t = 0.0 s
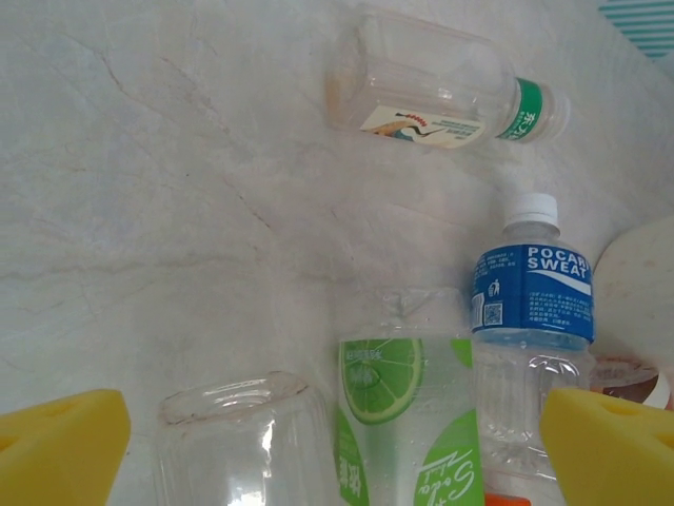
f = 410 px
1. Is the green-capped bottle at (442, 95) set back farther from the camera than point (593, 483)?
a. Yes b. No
a
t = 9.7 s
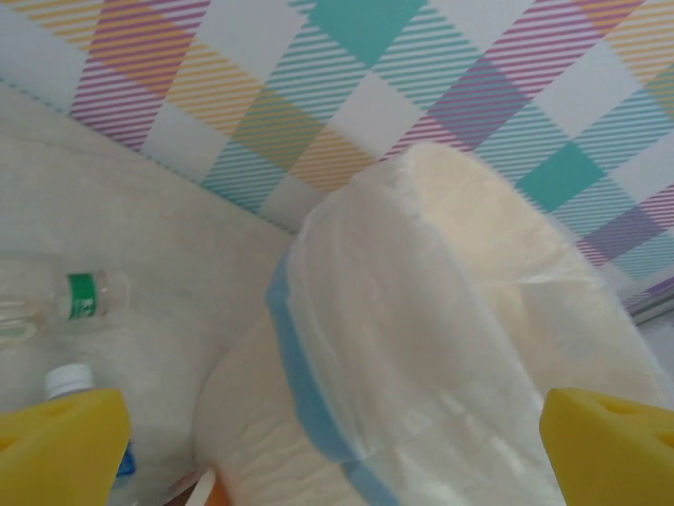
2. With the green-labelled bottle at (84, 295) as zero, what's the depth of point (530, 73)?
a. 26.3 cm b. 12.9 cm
b
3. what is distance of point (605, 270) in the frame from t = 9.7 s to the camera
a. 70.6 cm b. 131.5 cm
a
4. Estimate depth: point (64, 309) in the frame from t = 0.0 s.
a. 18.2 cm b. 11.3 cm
a
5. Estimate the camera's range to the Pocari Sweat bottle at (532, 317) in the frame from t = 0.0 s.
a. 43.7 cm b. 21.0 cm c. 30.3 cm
b
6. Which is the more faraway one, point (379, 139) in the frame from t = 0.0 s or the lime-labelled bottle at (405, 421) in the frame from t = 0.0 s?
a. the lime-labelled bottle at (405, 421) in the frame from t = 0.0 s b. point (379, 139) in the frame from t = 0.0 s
b
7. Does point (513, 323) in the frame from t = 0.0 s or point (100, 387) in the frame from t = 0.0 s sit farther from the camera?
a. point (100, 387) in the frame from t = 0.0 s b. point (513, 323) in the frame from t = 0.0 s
b
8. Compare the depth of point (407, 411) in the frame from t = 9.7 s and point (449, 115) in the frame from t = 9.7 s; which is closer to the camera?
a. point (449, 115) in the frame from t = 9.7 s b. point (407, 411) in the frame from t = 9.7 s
b
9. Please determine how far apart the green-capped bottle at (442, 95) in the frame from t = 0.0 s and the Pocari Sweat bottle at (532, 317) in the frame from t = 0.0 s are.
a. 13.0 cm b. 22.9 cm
a
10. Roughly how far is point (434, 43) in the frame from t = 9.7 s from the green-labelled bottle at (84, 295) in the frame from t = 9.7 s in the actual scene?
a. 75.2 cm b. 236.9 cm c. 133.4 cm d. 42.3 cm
d
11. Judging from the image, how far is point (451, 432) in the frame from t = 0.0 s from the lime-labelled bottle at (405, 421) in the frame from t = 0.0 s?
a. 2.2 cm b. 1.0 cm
a
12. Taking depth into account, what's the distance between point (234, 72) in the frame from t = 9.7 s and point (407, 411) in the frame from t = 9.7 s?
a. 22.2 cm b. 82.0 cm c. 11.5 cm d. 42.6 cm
d
